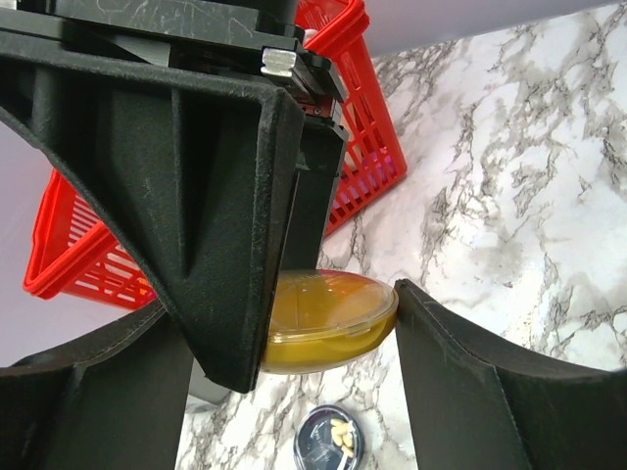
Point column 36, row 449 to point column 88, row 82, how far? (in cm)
8.3
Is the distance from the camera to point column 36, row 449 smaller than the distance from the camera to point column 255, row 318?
Yes.
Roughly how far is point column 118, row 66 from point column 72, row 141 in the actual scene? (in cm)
2.7
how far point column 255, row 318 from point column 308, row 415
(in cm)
34.4
